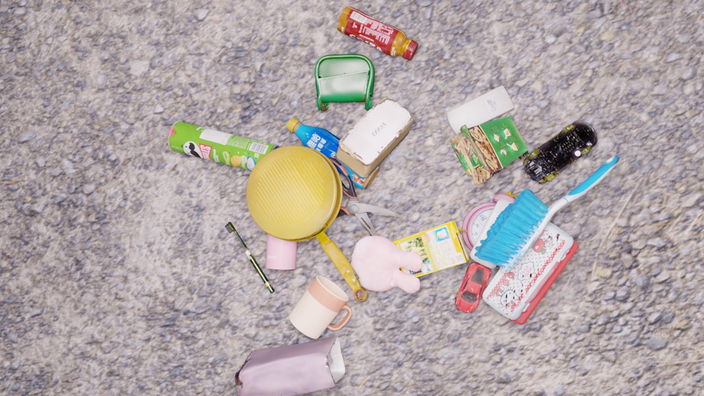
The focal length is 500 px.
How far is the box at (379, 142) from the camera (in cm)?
103.4
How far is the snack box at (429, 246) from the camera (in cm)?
103.9
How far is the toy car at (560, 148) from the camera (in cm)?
103.0
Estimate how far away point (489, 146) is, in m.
0.97
